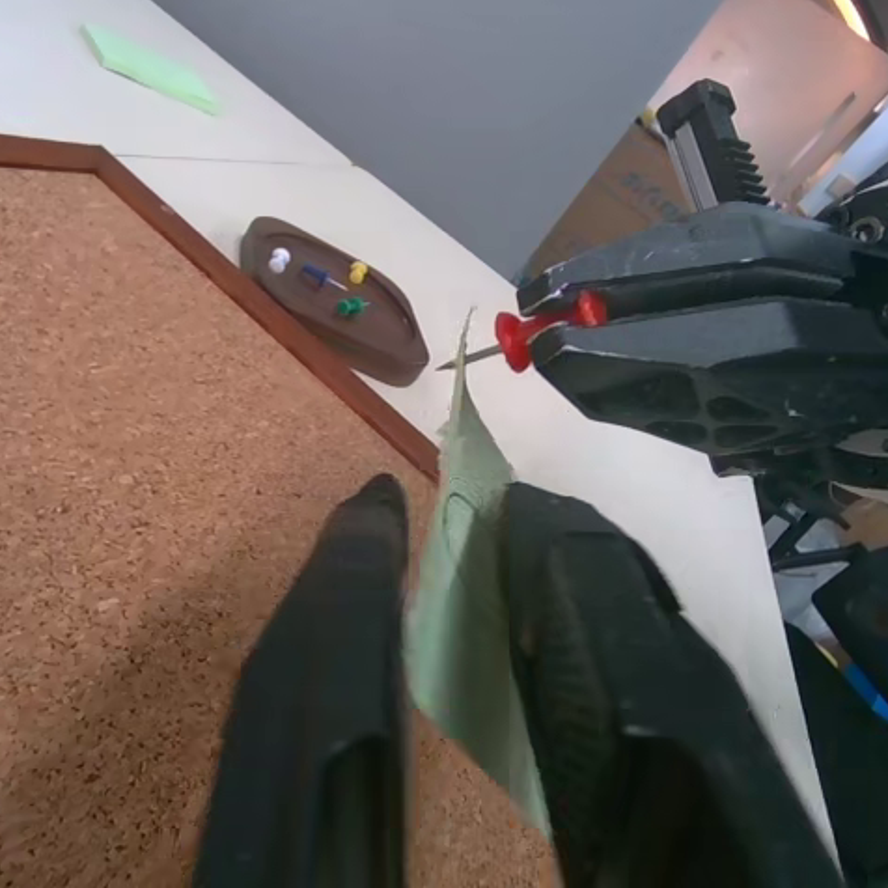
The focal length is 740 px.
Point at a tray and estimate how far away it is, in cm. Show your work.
Position in the image: (394, 346)
Endpoints: (252, 225), (424, 368)
Size in pixels = sqrt((424 - 252)^2 + (368 - 225)^2) = 224 px
Physical size: about 10.4 cm
Distance = focal length * physical size / size in pixels = 740 * 10.4 / 224 = 34.4 cm
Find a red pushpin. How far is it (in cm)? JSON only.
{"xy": [512, 342], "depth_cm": 9.1}
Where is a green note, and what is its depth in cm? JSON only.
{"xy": [469, 610], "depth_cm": 8.3}
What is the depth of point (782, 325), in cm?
10.1
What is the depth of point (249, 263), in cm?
31.2
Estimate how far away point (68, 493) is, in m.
0.155
